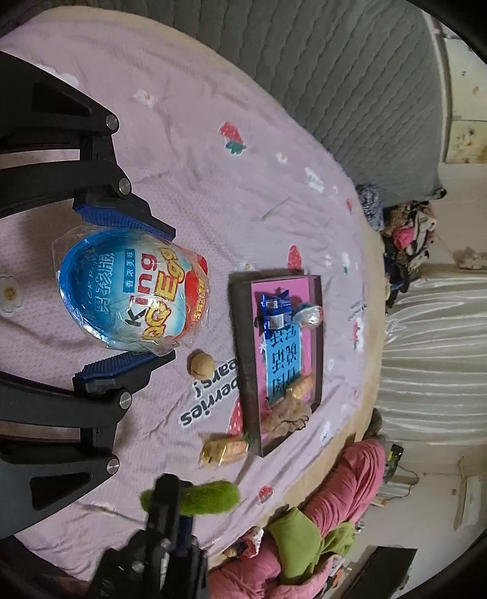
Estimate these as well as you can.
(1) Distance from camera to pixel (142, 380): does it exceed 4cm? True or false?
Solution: True
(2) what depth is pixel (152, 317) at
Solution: Approximately 8.1cm
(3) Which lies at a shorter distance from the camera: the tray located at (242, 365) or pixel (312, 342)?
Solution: The tray located at (242, 365)
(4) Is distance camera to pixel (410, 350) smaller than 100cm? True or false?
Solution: False
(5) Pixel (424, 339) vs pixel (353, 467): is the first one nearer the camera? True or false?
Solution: False
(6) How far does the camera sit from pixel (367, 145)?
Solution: Approximately 65.0cm
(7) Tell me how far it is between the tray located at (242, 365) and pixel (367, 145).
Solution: Approximately 92.8cm
